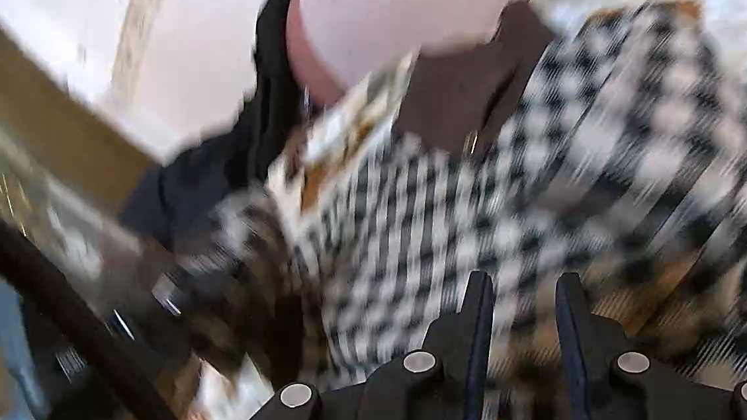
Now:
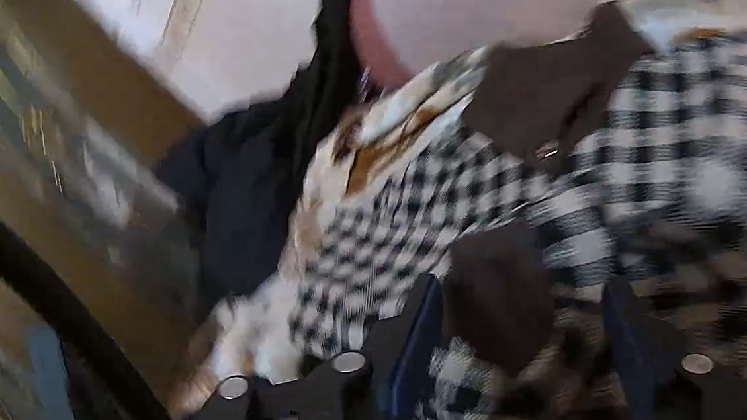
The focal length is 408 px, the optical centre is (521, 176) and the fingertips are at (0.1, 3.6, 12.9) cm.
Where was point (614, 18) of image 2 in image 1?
[523, 12]
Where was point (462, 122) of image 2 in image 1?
[395, 127]
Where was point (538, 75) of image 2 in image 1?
[458, 73]
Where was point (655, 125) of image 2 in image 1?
[564, 105]
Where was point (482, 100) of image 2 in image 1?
[411, 104]
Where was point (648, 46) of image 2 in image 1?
[558, 32]
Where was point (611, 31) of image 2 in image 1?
[519, 24]
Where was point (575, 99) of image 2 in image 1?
[493, 92]
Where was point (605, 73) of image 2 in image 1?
[518, 63]
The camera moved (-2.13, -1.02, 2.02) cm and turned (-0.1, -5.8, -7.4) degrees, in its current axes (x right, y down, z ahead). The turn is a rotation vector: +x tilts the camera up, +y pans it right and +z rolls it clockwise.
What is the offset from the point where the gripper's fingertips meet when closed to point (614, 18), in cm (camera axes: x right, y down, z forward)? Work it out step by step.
In image 1: (523, 12)
Lens distortion: too large to triangulate
Estimated depth ~ 30.7 cm
Right of the camera ~ 7.5 cm
Down from the camera ~ -12.8 cm
Offset = (right, down, depth) - fingertips = (7.5, -12.8, 30.7) - (0.1, 3.6, 12.9) = (7.4, -16.4, 17.8) cm
Would closing now pinch that exact spot? no
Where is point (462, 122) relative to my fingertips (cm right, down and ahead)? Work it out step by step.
In image 1: (395, 127)
Lens distortion: too large to triangulate
Estimated depth ~ 35.7 cm
Right of the camera ~ -5.2 cm
Down from the camera ~ -4.9 cm
Offset = (right, down, depth) - fingertips = (-5.2, -4.9, 35.7) - (0.1, 3.6, 12.9) = (-5.3, -8.5, 22.8) cm
Would closing now pinch that exact spot? no
